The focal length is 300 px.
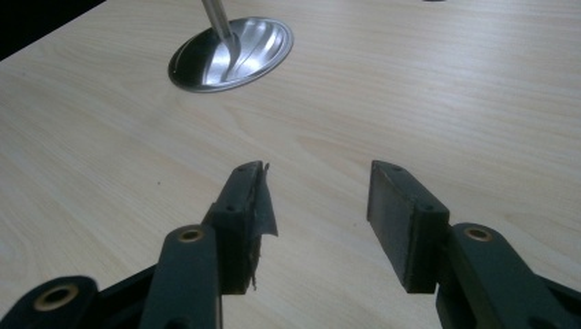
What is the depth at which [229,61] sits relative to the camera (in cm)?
31.6

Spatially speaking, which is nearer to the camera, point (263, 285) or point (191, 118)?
point (263, 285)

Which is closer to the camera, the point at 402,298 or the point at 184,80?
the point at 402,298

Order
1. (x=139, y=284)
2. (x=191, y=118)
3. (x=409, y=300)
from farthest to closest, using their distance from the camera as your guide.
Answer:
(x=191, y=118)
(x=409, y=300)
(x=139, y=284)

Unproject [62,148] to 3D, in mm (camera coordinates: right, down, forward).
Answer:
(-233, -16, 303)

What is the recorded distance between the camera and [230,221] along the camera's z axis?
7.2 centimetres

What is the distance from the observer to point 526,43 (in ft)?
0.822

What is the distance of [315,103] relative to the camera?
262 mm

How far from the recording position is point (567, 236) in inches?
6.20

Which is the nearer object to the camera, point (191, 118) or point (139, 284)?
point (139, 284)

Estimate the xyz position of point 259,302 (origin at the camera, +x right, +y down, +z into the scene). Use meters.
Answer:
(-0.018, 0.080, 0.172)

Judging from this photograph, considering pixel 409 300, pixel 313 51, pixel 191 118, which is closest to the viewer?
pixel 409 300

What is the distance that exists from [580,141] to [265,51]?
268mm

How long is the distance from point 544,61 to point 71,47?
0.589 metres

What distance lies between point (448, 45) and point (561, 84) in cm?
9.0

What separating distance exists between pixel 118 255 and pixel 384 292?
0.594 feet

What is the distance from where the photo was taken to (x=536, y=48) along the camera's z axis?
0.799 feet

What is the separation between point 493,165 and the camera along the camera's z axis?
191 mm

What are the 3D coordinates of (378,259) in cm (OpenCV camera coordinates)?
(5.1, 5.5, 17.2)

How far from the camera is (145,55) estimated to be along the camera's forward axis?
0.384 metres

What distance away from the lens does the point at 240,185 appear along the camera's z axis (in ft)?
0.285

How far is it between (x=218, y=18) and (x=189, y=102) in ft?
0.302

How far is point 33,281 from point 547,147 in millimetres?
365
